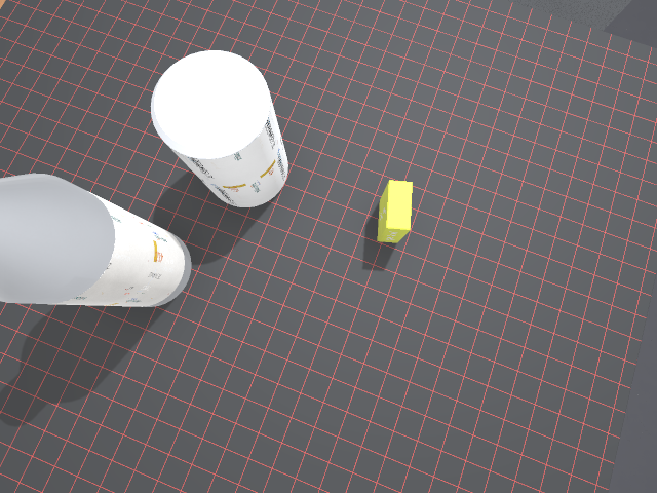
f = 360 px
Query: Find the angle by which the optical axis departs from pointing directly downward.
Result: About 10°
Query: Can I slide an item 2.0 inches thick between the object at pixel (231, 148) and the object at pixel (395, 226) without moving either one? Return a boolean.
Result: True
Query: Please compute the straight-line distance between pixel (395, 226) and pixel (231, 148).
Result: About 5.0 inches
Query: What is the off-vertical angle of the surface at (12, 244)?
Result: About 29°
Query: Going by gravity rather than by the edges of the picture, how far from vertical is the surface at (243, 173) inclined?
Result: About 0°
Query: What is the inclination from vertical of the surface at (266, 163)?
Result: About 0°
